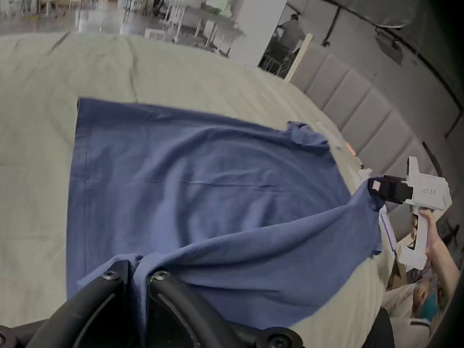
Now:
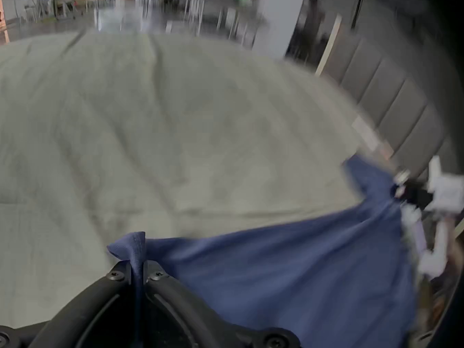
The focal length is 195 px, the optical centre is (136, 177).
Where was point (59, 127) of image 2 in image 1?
[50, 112]
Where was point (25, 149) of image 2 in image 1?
[20, 127]
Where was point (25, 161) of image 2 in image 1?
[21, 137]
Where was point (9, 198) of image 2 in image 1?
[7, 165]
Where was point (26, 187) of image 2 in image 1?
[22, 156]
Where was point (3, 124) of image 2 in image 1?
out of view
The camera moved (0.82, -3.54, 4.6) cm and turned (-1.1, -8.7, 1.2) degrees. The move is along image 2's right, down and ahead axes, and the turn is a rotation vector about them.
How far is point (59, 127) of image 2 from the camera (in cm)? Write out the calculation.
Same point in image 1: (50, 112)
Lens distortion: too large to triangulate
Depth ~ 22.5 cm
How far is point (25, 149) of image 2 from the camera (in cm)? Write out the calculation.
Same point in image 1: (20, 127)
Lens distortion: too large to triangulate
Depth ~ 20.3 cm
